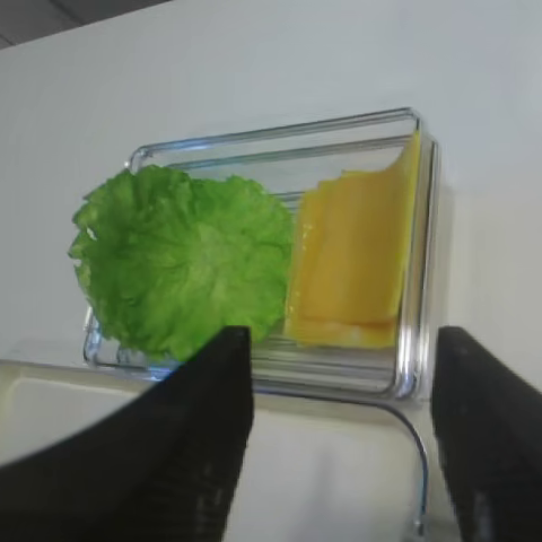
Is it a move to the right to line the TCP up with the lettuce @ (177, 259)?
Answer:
no
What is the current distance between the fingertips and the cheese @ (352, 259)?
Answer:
165 millimeters, roughly.
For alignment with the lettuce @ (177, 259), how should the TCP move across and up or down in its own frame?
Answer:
It's 101 millimeters left and 61 millimeters down.
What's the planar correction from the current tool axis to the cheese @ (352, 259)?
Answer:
Move the gripper 6 millimeters right and 40 millimeters down.
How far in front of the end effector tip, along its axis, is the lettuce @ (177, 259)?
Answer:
The lettuce @ (177, 259): 213 millimeters.
